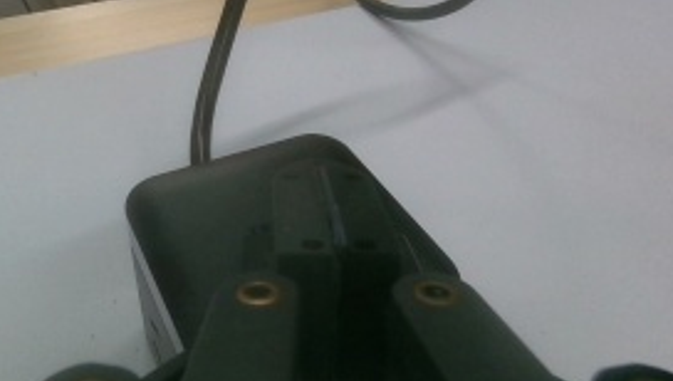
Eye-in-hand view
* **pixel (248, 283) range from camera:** 7 cm
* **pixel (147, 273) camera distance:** 11 cm
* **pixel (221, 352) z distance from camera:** 6 cm
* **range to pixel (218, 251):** 10 cm
